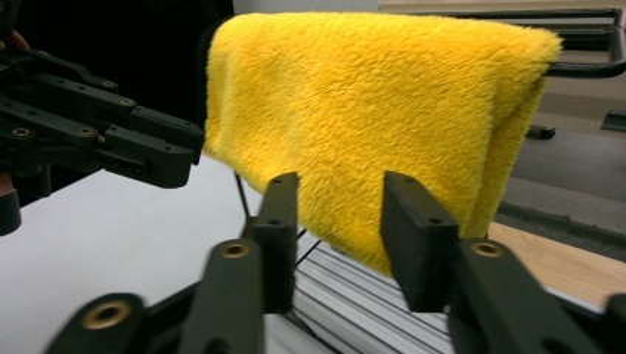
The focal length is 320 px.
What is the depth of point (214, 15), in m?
1.452
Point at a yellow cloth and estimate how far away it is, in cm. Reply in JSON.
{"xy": [355, 95], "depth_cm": 13.5}
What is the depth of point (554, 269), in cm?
35.3
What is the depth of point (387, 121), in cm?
12.9
